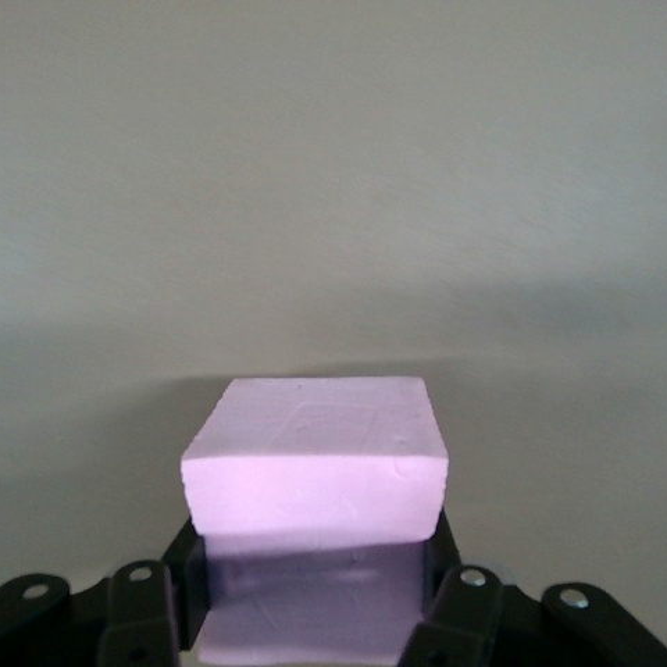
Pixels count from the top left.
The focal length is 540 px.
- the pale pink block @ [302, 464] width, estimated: 2.5 in
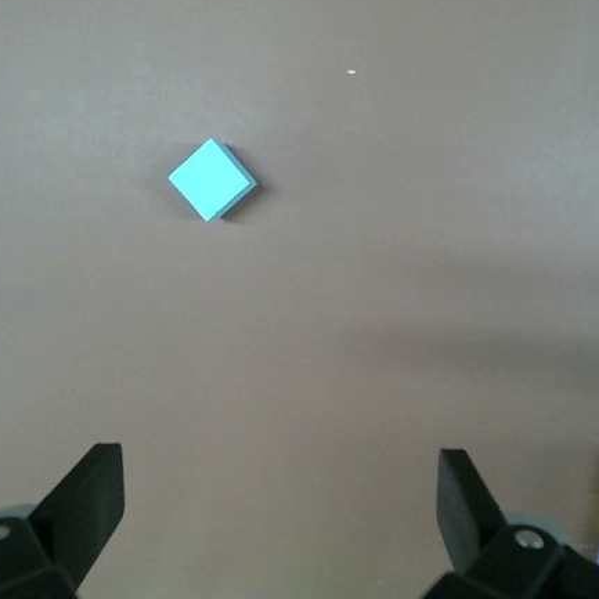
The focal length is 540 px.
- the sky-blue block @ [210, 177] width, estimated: 2.5 in
